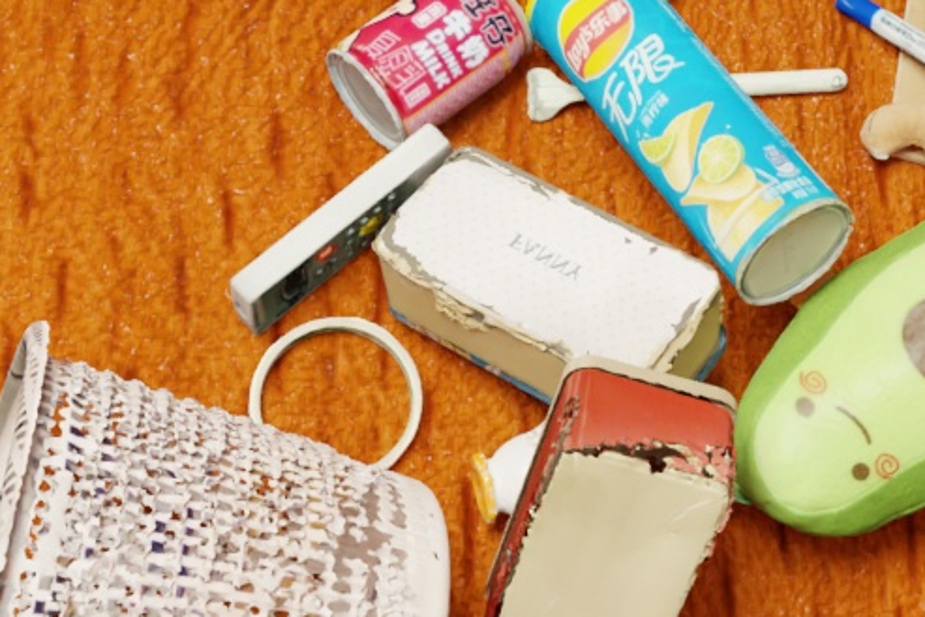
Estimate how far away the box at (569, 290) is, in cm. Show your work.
Edge pixels: (393, 216), (706, 378)
Actual span ≈ 17.6 cm
Span in the image = √((706 - 393)² + (378 - 216)²) = 352 px
Focal length ≈ 1720 px
Depth = focal length · actual span / span in the image = 1720 · 17.6 / 352 = 86.0 cm
